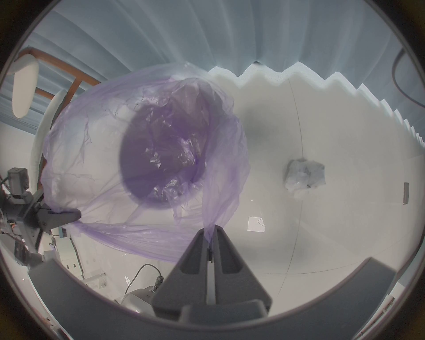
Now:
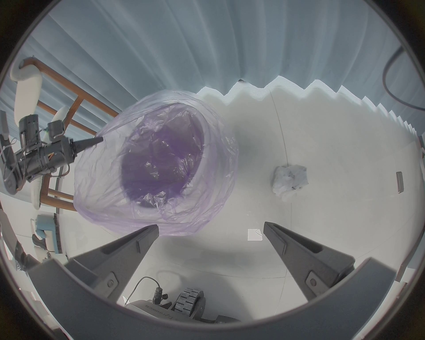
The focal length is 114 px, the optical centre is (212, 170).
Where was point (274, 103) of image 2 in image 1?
[292, 91]
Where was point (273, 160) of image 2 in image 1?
[288, 152]
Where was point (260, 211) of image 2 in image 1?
[269, 206]
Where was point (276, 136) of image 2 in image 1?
[293, 127]
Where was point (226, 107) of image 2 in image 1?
[239, 90]
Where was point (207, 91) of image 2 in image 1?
[218, 72]
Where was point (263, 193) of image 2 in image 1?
[274, 187]
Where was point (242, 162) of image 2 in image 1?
[255, 152]
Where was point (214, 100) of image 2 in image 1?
[226, 81]
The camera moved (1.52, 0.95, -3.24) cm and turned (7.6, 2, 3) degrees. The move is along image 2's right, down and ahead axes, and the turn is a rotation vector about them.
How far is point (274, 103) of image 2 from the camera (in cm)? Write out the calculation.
In image 1: (292, 91)
Lens distortion: too large to triangulate
Depth by eye: about 40.4 cm
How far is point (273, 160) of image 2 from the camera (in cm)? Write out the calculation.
In image 1: (288, 152)
Lens distortion: too large to triangulate
Depth by eye: about 36.1 cm
